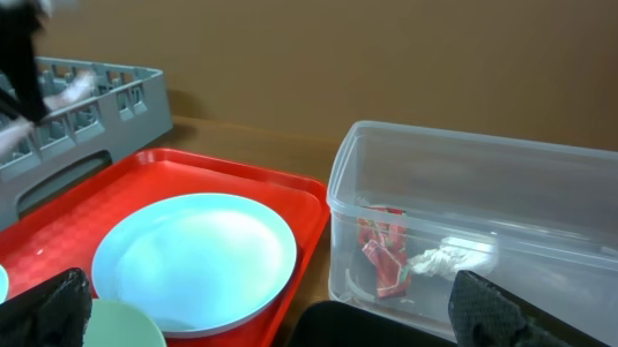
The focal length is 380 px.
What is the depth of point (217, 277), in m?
0.341
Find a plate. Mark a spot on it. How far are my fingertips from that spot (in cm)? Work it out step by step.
Where the fingertips would meet: pixel (269, 287), depth ≈ 9.5 cm
Plate: pixel (195, 259), depth ≈ 36.1 cm
Ahead = object depth − fingertip depth = 36.1 − 9.5 = 26.6 cm
Right of the fingertips ≈ -7.1 cm
Down from the fingertips ≈ 7.1 cm
Straight-line distance = √(ahead² + right² + down²) = √(26.6² + (-7.1)² + 7.1²) = 28.4 cm
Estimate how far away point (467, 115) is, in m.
0.545
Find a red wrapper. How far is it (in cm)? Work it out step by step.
Location: (380, 235)
Edges: (368, 258), (405, 254)
Apparent size = √((405 − 368)² + (258 − 254)²) = 37 px
Actual size ≈ 2.8 cm
Depth = focal length × actual size ÷ apparent size = 380 × 2.8 ÷ 37 = 28.8 cm
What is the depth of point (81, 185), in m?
0.456
